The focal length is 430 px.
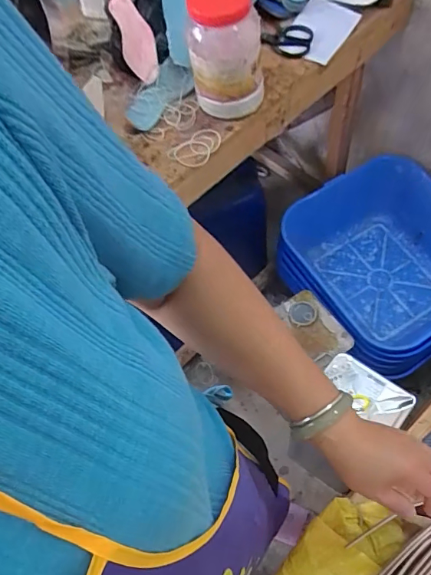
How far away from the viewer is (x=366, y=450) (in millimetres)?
358

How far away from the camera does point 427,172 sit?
1.432 m

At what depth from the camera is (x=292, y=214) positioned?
1401 millimetres

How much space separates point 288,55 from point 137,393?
1.159 meters

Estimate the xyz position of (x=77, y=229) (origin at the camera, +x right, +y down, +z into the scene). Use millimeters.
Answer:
(-56, -17, 207)

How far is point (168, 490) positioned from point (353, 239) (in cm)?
147.0

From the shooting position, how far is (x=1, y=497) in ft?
0.462

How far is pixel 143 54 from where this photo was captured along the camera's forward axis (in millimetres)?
1207

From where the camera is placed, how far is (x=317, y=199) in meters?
1.496

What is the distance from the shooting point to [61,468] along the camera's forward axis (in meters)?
0.157

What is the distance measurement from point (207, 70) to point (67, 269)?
925 mm

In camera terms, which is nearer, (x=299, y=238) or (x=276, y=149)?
(x=299, y=238)

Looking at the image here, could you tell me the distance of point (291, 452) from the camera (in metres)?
1.235

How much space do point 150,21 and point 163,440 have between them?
1.179 meters

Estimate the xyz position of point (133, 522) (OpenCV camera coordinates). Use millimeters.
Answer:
(-35, 102, 167)

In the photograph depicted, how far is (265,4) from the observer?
125.1 centimetres

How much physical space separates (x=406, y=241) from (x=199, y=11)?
0.891 meters

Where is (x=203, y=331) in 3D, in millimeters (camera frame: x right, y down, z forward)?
(-7, 48, 386)

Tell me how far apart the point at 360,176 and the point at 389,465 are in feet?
4.320
